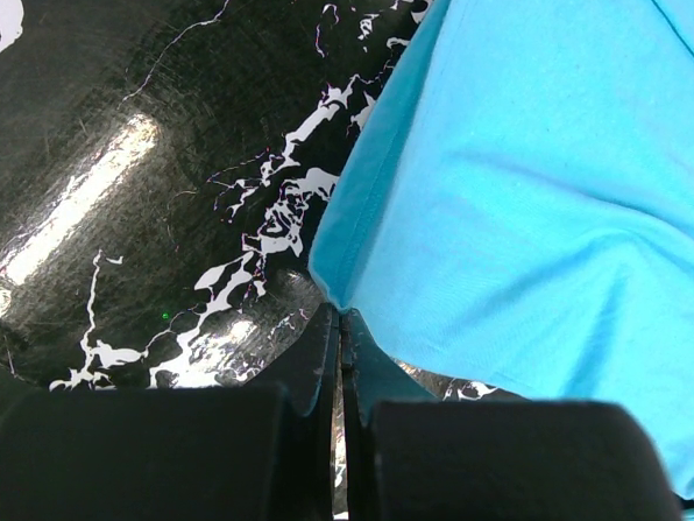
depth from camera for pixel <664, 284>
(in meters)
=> 0.280
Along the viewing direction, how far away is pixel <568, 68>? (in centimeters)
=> 23.4
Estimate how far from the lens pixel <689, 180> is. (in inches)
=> 10.6
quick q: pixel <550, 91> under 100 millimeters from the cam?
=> no
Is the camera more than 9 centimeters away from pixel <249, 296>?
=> yes
